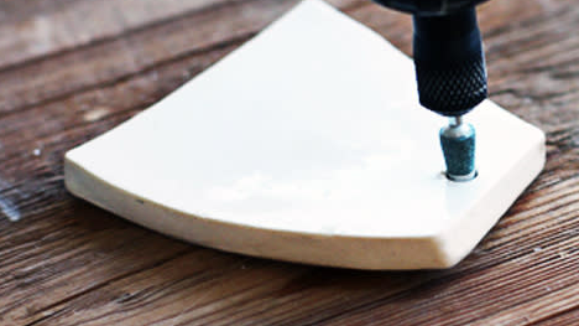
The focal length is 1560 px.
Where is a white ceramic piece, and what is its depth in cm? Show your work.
Location: (309, 154)
Edge pixels: (72, 150), (543, 161)
Size in the image = √((543 − 72)² + (161 − 150)²) = 471 px
Real size ≈ 6.9 cm
Distance = focal length × real size ÷ size in the image = 1560 × 6.9 ÷ 471 = 22.9 cm
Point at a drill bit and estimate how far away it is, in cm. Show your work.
Location: (450, 81)
Edge pixels: (444, 14), (462, 181)
Size in the image = √((462 − 444)² + (181 − 14)²) = 168 px
Real size ≈ 2.2 cm
Distance = focal length × real size ÷ size in the image = 1560 × 2.2 ÷ 168 = 20.4 cm
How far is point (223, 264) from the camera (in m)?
0.224
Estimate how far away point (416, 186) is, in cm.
22.4
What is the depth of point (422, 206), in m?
0.220
